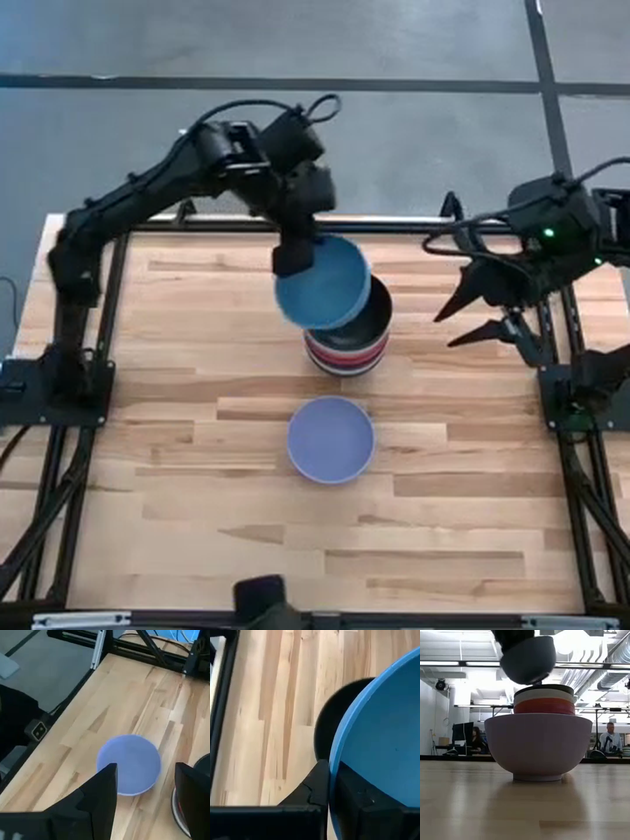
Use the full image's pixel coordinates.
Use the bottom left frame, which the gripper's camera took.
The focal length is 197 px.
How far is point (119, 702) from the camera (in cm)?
64.1
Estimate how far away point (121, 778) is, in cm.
45.5
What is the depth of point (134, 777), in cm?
47.4
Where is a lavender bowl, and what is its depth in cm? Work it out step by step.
Position in the image: (129, 764)
Endpoints: (107, 740), (152, 786)
Apparent span = sqrt((152 - 107)^2 + (786 - 740)^2) = 64 px
Physical span ≈ 15.0 cm
Depth = focal length * physical span / apparent span = 197 * 15.0 / 64 = 46.2 cm
